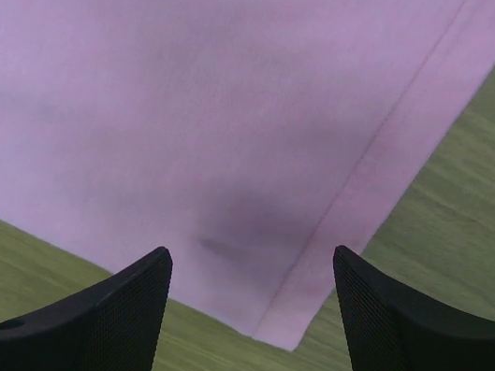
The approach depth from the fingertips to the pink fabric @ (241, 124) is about four centimetres.
